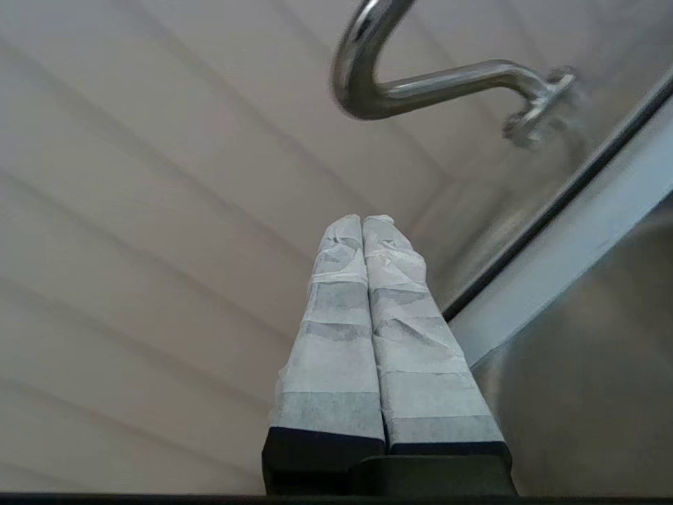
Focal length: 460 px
The 3D distance between the point at (185, 287) and the point at (258, 430) comes to 17.9 centimetres.
Comparing the point at (442, 151) and the point at (125, 316), the smaller distance from the camera belongs to the point at (125, 316).
Taking depth into account, the point at (442, 151) and the point at (66, 57) are 30.7 centimetres apart.
The real-world distance between the point at (125, 316) and the point at (85, 151) is approximately 13.2 centimetres.
Of the point at (85, 151) and the point at (185, 287), the one in front from the camera's view is the point at (85, 151).
